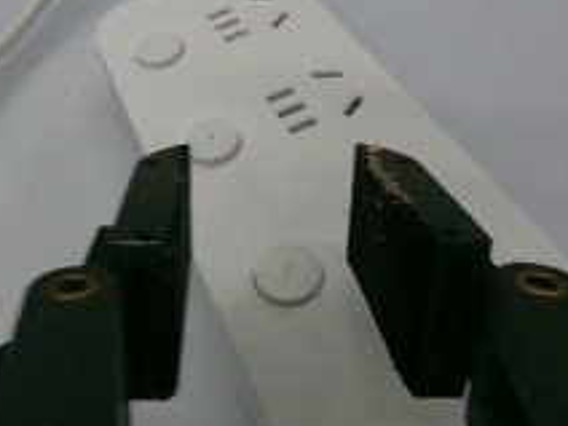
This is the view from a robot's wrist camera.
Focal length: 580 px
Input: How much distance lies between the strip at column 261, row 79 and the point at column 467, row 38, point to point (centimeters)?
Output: ~8.9 centimeters
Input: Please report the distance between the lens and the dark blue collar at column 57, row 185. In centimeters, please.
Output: I don't see any dark blue collar in this image.
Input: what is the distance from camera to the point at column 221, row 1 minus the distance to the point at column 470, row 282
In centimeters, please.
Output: ~10.4 centimeters
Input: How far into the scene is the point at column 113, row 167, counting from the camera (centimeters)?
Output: ~18.5 centimeters
